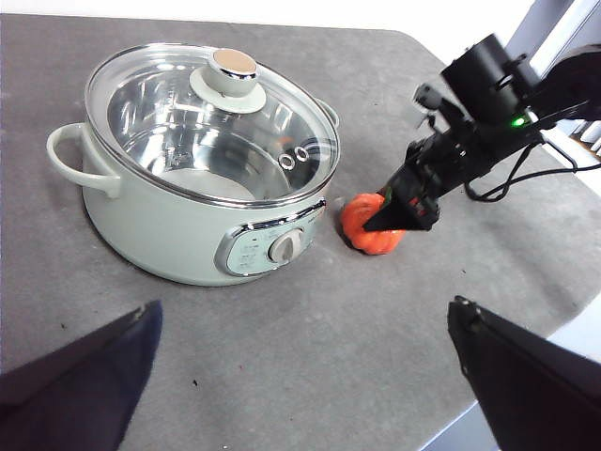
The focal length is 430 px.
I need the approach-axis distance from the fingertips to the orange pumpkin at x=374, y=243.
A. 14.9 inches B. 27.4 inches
A. 14.9 inches
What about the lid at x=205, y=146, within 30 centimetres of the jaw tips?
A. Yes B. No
B. No
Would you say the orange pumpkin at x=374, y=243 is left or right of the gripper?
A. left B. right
B. right
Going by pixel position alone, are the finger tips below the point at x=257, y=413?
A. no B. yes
A. no
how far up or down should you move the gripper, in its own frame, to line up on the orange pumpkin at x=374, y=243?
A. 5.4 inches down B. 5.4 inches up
A. 5.4 inches down
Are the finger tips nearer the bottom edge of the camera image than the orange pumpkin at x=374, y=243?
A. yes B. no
A. yes
